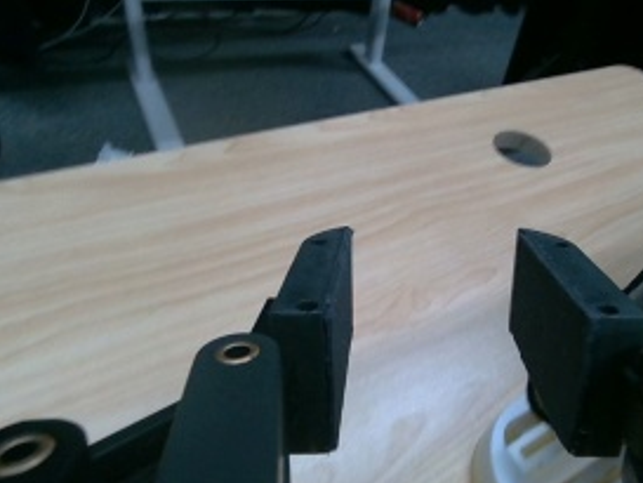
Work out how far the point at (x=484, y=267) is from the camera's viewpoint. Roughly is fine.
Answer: approx. 31 centimeters
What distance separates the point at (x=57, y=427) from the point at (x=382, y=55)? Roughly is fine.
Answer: approx. 194 centimeters
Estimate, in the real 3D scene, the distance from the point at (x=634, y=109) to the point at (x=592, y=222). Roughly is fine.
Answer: approx. 20 centimeters
